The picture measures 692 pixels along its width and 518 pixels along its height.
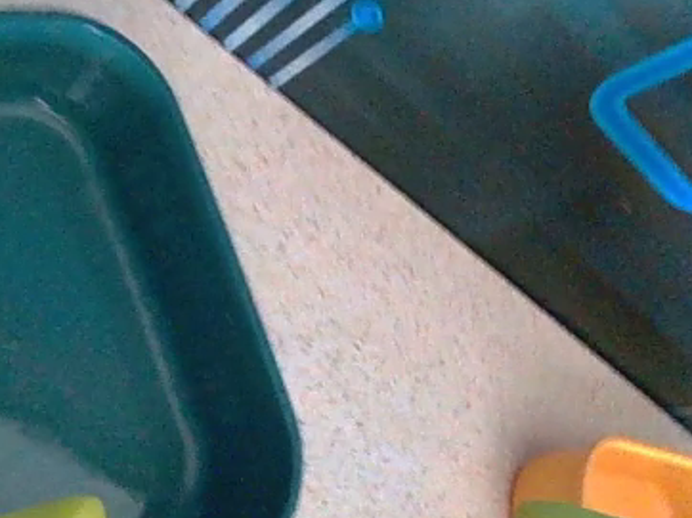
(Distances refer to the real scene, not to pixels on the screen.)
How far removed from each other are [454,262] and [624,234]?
0.115 meters

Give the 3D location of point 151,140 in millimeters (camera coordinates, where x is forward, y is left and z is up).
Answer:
(335, 89, 54)

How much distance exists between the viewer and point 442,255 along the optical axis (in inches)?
21.11

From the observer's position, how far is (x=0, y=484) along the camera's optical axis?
299 mm

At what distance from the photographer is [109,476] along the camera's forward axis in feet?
1.086

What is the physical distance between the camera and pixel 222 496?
347 mm

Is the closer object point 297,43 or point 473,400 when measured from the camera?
point 297,43

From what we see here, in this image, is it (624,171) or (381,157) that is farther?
(381,157)

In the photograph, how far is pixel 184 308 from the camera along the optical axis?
34.9 centimetres

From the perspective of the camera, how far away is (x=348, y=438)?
43.4cm

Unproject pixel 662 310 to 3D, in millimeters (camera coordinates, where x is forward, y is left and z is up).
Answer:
(578, -239, -39)

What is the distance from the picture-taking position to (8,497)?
30.0 cm

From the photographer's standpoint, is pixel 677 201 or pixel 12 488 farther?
pixel 677 201

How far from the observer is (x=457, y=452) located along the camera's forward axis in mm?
496

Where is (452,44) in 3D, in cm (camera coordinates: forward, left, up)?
(41.2, -5.7, 11.7)

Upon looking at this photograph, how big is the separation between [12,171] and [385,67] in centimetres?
21.5

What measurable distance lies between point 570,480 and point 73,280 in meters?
0.341

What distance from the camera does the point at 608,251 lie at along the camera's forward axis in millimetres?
532

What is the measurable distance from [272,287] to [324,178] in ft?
0.289

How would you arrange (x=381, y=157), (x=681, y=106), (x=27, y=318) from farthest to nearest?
(x=381, y=157)
(x=681, y=106)
(x=27, y=318)

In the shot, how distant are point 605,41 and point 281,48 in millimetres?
178

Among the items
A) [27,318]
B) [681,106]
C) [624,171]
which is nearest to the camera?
[27,318]

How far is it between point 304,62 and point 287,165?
0.204 ft
